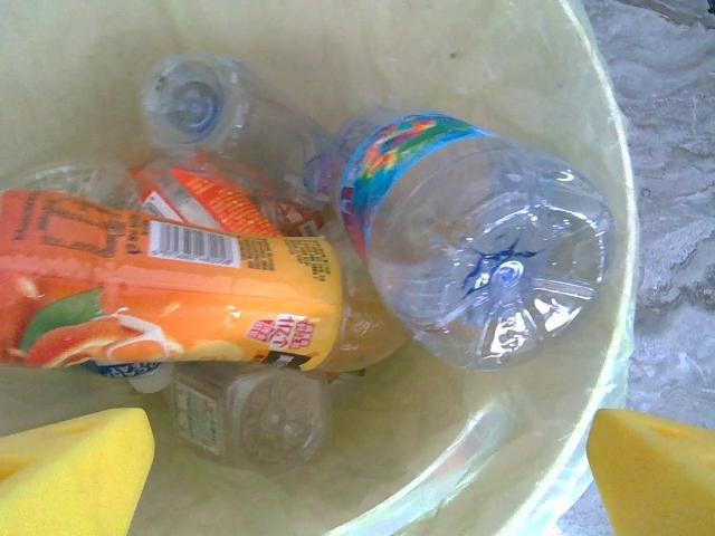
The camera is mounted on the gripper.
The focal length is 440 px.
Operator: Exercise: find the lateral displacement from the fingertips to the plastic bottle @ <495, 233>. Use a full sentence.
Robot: The off-center distance of the plastic bottle @ <495, 233> from the gripper centerline is 1.4 inches to the right.
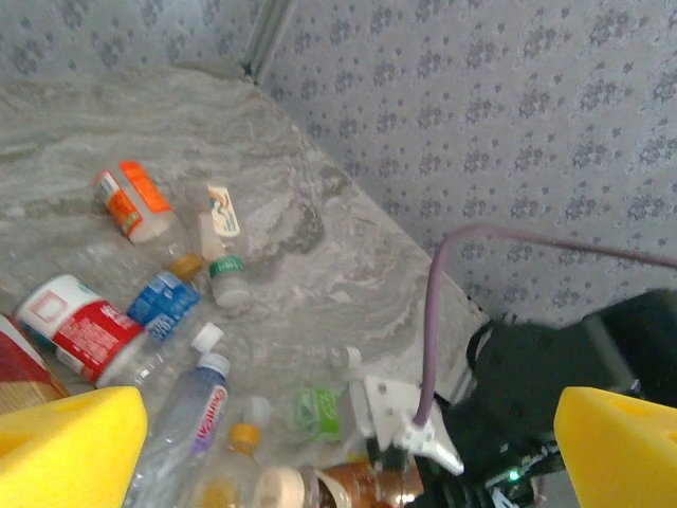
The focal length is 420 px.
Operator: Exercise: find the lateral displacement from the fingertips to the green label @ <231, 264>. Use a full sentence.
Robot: The off-center distance of the green label @ <231, 264> from the gripper centerline is 5.4 inches to the left.
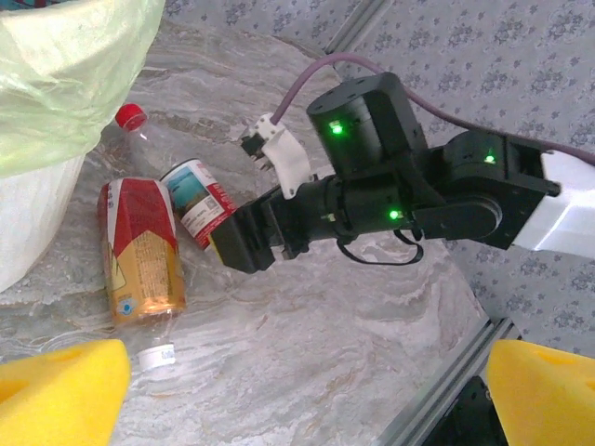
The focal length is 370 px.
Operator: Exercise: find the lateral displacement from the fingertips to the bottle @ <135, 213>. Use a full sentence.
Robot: The off-center distance of the bottle @ <135, 213> from the gripper centerline is 6.4 inches to the left.
